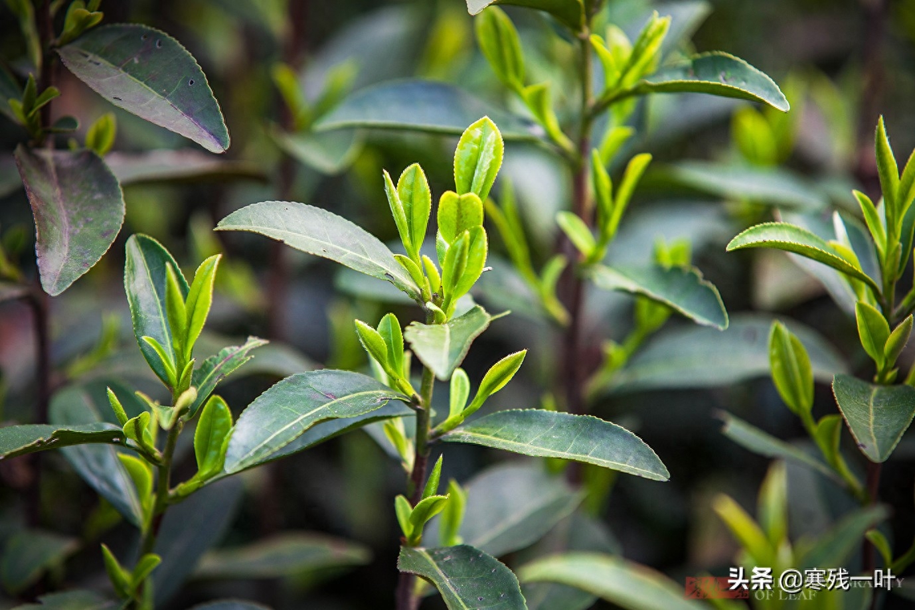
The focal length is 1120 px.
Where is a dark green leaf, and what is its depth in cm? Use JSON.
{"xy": [716, 356], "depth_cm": 37.6}
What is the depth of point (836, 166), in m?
0.48
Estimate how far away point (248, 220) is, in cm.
24.5
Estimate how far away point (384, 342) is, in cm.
26.0
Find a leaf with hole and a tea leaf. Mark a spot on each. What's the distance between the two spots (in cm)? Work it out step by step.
Leaf with hole: pixel (148, 80), depth: about 28.2 cm
Tea leaf: pixel (563, 440), depth: about 25.9 cm
Offset in the image plane: about 13.5 cm
Depth offset = 28.2 - 25.9 = 2.3 cm
Straight-line distance = sqrt(offset in the image plane^2 + depth offset^2) = sqrt(13.5^2 + 2.3^2) = 13.7 cm
